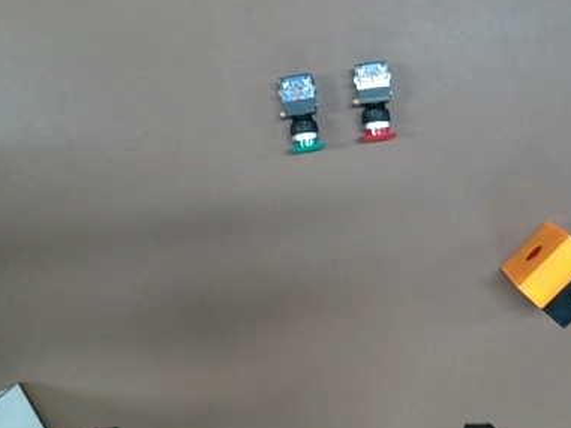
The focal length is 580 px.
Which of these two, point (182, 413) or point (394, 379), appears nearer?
point (394, 379)

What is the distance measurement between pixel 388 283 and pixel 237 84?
0.273m

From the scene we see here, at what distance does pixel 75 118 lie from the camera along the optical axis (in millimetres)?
658

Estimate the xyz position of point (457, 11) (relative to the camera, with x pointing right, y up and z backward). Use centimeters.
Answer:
(17.6, 20.7, -58.1)

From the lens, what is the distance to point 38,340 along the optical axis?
2.348ft

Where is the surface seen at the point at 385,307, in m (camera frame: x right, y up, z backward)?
(0.114, -0.106, -0.649)

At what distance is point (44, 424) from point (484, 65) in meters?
0.672

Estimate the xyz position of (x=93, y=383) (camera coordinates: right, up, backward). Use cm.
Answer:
(-23.1, -20.7, -71.7)

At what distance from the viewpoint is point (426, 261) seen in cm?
63.3

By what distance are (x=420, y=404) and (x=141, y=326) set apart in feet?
1.116

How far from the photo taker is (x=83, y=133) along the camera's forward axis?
2.166ft

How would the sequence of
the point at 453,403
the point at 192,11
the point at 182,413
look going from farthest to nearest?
the point at 182,413
the point at 453,403
the point at 192,11

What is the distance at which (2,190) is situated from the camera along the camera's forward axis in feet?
2.249

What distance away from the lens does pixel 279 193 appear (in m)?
0.642

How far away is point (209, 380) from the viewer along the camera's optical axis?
69.6 centimetres

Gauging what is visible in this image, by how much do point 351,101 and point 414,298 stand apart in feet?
0.753

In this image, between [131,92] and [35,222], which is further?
[35,222]

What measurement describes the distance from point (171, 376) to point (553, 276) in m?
0.447

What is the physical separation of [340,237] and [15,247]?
0.378 m

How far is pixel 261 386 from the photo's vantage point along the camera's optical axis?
0.688m

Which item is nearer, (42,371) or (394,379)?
(394,379)

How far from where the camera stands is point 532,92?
58.4 cm

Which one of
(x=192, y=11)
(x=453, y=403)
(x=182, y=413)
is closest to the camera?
(x=192, y=11)
